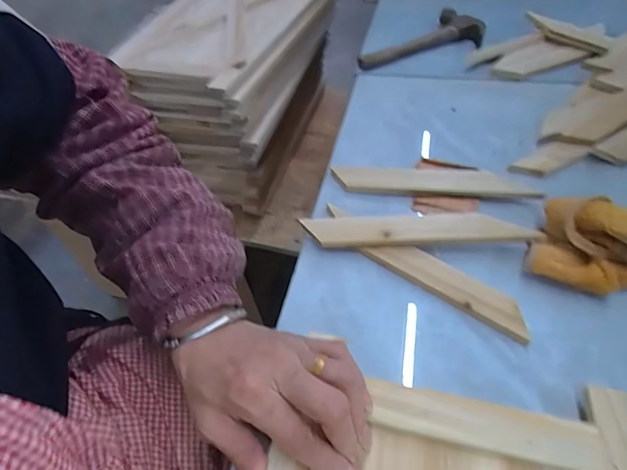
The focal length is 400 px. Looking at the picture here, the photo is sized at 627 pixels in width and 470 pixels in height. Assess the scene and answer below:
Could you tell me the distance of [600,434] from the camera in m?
0.232

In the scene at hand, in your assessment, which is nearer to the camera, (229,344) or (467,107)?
(229,344)

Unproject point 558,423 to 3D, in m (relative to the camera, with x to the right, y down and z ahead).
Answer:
(0.146, 0.112, 0.238)

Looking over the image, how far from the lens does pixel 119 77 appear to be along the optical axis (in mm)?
288

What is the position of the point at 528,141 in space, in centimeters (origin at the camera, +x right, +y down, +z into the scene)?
(23.2, -10.1, 43.0)

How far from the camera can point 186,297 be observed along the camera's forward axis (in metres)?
0.262

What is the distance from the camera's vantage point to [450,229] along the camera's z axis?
337mm

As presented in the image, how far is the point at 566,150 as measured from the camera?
0.406 m

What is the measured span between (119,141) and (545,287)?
336mm

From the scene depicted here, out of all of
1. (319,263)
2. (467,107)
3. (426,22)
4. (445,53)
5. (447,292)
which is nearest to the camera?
(447,292)

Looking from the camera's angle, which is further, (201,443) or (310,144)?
(310,144)

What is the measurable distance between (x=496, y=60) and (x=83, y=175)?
51.3cm

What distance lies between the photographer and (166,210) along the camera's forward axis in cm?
26.8

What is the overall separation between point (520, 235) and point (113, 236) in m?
0.307

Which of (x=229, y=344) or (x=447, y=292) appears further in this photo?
(x=447, y=292)

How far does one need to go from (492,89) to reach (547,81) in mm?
71

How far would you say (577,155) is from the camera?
403mm

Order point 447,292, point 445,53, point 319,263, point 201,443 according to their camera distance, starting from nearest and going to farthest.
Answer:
point 201,443, point 447,292, point 319,263, point 445,53

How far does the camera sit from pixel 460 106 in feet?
1.585

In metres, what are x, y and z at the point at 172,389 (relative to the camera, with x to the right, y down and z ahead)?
(-0.107, 0.118, 0.300)

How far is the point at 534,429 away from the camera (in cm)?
23.7

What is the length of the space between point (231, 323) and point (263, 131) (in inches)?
18.48

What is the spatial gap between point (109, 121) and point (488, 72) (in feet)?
1.534
